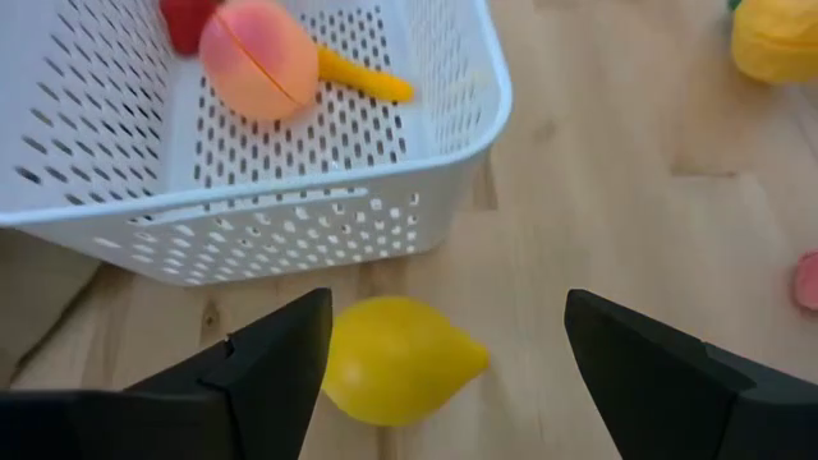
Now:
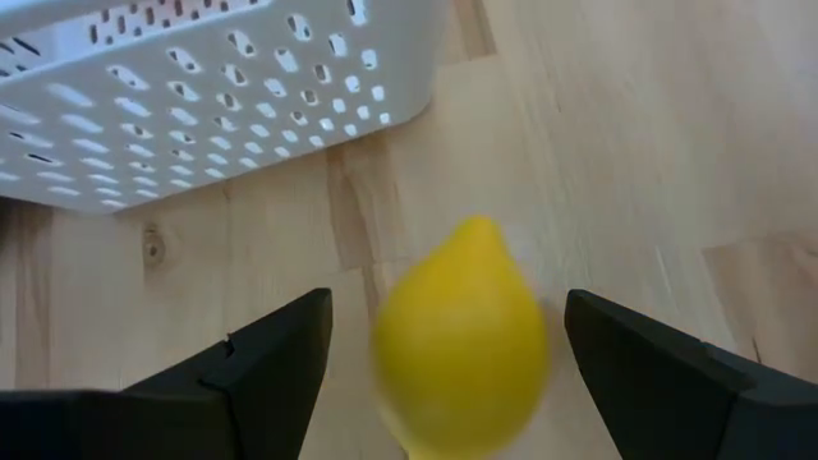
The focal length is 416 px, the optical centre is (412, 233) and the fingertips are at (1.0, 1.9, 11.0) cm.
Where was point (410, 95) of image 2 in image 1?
[431, 235]
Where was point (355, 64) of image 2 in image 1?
[402, 221]
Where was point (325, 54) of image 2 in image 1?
[385, 215]
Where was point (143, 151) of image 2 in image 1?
[239, 253]
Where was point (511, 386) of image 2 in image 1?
out of view
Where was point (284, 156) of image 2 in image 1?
[330, 264]
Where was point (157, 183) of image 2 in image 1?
[233, 272]
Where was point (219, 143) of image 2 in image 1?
[291, 253]
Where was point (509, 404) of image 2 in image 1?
out of view
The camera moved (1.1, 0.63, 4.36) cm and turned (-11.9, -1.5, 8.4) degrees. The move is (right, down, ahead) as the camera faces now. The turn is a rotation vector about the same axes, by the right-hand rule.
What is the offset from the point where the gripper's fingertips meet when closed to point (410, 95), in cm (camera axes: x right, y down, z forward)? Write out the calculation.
Match in image 1: (431, 235)
Lens distortion: small
Without the rotation = (431, 235) rotated by (11.9, 1.5, -8.4) degrees = (436, 144)
Parallax in y = 144 - 95 = 49 px
Pixels from centre = 144 - 233 = -89 px
Depth = (focal length * move down - pixels from centre * move ahead) / parallax = (416 * 0.63 - (-89) * 4.36) / 49 = (262.08 - (-388.04)) / 49 = 650.12 / 49 = 13.3 cm
Right of the camera = (x - centre x) * depth / focal length = (410 - 412) * 13.3 / 416 = -0.1 cm
Down from the camera = (y - centre y) * depth / focal length = (95 - 233) * 13.3 / 416 = -4.4 cm
Offset = (right, down, depth) - fingertips = (-0.1, -4.4, 13.3) - (1.0, 1.9, 11.0) = (-1.1, -6.3, 2.3) cm
If I closed now, would that point be between the fingertips? no
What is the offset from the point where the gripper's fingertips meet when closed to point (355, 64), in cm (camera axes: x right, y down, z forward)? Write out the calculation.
Match in image 1: (402, 221)
Lens distortion: small
Without the rotation = (402, 221) rotated by (11.9, 1.5, -8.4) degrees = (405, 134)
Parallax in y = 134 - 64 = 70 px
Pixels from centre = 134 - 233 = -99 px
Depth = (focal length * move down - pixels from centre * move ahead) / parallax = (416 * 0.63 - (-99) * 4.36) / 70 = (262.08 - (-431.64)) / 70 = 693.72 / 70 = 9.9 cm
Right of the camera = (x - centre x) * depth / focal length = (355 - 412) * 9.9 / 416 = -1.4 cm
Down from the camera = (y - centre y) * depth / focal length = (64 - 233) * 9.9 / 416 = -4.0 cm
Offset = (right, down, depth) - fingertips = (-1.4, -4.0, 9.9) - (1.0, 1.9, 11.0) = (-2.4, -5.9, -1.1) cm
If I closed now, would that point be between the fingertips? no
